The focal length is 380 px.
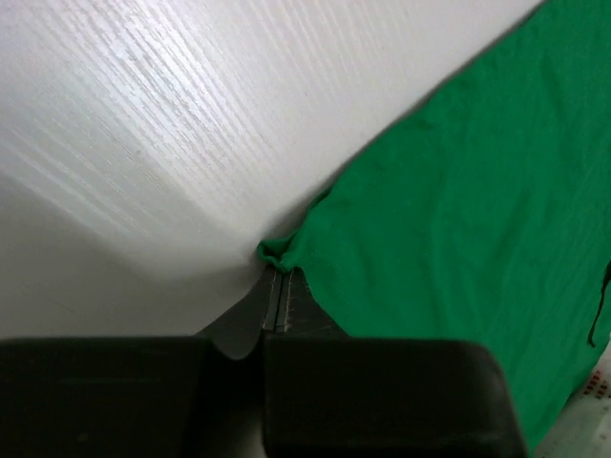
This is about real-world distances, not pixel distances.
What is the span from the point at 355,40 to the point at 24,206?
12.3 centimetres

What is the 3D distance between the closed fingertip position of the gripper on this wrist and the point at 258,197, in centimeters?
3.3

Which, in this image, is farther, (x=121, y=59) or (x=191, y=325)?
(x=191, y=325)

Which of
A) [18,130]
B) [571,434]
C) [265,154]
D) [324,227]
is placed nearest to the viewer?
[18,130]

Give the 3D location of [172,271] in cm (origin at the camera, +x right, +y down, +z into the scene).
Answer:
(-4.2, 1.3, 12.6)

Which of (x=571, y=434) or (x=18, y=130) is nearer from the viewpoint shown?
(x=18, y=130)

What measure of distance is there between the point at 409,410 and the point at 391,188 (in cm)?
15.8

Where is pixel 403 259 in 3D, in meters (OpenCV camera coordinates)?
(0.056, 0.014, 0.201)

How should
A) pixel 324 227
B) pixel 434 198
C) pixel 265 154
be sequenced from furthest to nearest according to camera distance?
pixel 434 198 > pixel 324 227 > pixel 265 154

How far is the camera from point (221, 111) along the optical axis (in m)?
0.119

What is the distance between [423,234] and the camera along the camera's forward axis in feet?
0.674

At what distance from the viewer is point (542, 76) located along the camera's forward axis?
23.3 cm

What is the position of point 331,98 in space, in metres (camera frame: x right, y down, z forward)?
(0.013, -0.051, 0.143)

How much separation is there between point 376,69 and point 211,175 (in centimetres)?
8.2

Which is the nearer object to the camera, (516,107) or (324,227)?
(324,227)

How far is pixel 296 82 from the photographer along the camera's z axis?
13.2 centimetres

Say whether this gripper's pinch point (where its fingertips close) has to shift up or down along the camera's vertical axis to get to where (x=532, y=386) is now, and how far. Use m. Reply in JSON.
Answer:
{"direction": "down", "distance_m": 0.160}

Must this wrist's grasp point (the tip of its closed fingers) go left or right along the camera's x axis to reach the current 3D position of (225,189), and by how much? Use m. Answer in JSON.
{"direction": "left", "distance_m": 0.019}

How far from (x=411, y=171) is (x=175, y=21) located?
125mm

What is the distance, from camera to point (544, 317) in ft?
1.215

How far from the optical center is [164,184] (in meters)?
0.116

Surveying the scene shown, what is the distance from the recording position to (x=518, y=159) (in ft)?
0.807

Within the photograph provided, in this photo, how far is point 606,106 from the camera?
30.2cm

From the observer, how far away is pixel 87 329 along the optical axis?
0.377 ft

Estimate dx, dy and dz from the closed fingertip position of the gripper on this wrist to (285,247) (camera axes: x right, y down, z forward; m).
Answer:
(0.000, -0.011, 0.001)

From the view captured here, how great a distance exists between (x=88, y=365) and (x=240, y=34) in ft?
0.361
